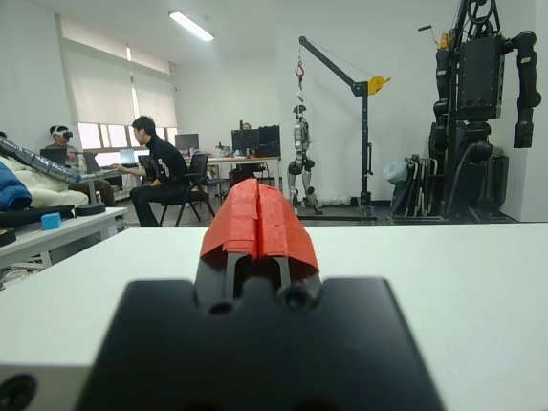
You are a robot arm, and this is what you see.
From the camera, how far is the point at (86, 40)?
Answer: 351 cm
quick check: the point at (529, 264) or the point at (329, 124) closer to cam?
Answer: The point at (529, 264)
Does the gap between the lens and the point at (10, 48) exceed 600 cm? Return a boolean.
Answer: False
I need to know if the point at (322, 34) is closer than 200 cm to the camera. Return a boolean.
Answer: False
Please estimate how far the point at (529, 264) lies from the point at (322, 34).
Answer: 332 cm
